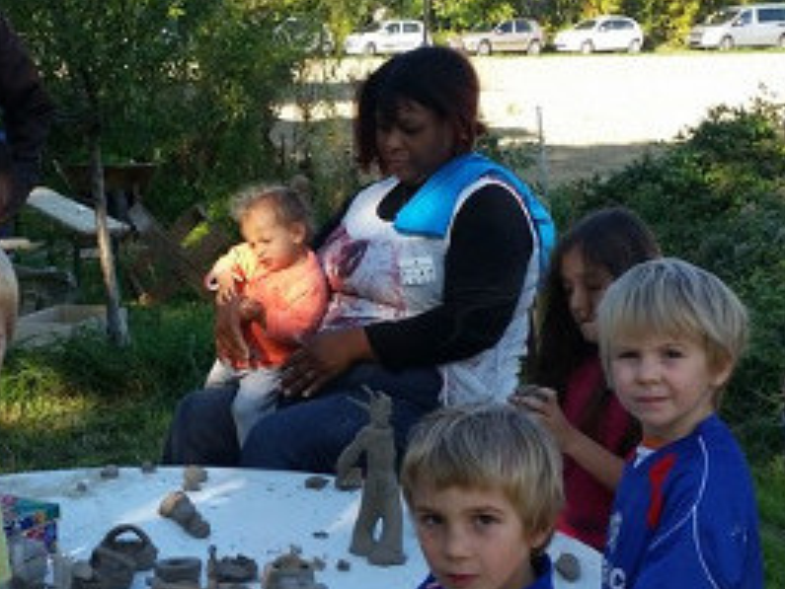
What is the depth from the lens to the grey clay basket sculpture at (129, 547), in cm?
323.4
